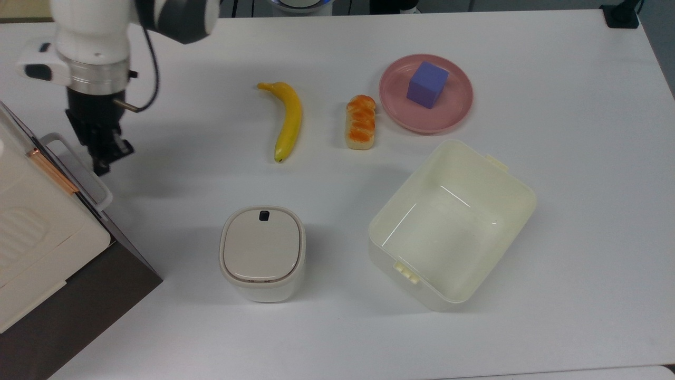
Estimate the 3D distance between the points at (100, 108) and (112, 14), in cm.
14.0
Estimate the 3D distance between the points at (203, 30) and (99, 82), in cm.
14.9
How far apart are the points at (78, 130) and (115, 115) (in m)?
0.10
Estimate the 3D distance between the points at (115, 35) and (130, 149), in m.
0.18
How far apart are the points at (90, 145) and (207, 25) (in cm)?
26.6
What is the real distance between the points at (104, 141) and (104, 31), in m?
0.18
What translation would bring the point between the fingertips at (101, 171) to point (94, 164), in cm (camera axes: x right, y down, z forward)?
-0.1, -1.0, -2.1
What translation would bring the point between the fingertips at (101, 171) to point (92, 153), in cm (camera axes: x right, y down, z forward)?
0.4, -2.5, -3.7
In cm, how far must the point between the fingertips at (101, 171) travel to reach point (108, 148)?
5.6
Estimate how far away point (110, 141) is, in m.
0.68
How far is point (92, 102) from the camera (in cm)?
62.0
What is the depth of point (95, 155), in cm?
71.7
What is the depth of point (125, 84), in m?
0.63
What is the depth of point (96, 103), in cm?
62.2
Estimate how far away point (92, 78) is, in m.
0.59
